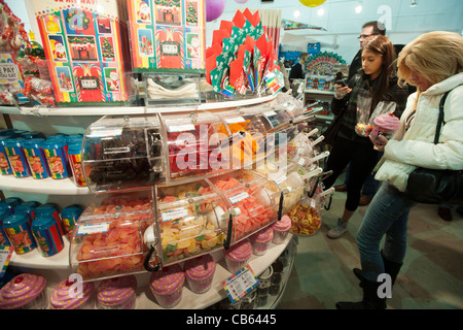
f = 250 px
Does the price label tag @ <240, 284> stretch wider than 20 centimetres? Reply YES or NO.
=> NO
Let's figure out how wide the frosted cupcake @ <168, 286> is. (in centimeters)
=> It measures about 11.2 centimetres.
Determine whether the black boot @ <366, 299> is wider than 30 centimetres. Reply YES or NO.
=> NO
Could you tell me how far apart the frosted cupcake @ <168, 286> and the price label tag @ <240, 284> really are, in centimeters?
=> The distance is about 25.6 centimetres.
